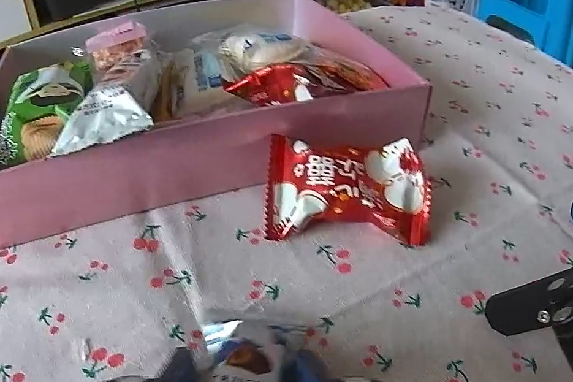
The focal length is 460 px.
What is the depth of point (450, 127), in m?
0.264
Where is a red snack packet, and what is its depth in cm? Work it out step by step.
Pixel: (381, 186)
Endpoints: (267, 186), (431, 193)
Size in pixels = sqrt((431 - 267)^2 + (193 - 186)^2) = 164 px
True size ≈ 7.6 cm
Distance from the camera = focal length * true size / size in pixels = 460 * 7.6 / 164 = 21.3 cm
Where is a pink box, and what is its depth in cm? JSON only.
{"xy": [180, 161], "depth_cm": 21.0}
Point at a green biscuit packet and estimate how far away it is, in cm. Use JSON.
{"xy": [44, 98], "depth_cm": 22.6}
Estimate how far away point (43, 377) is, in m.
0.164
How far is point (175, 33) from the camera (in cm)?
33.9
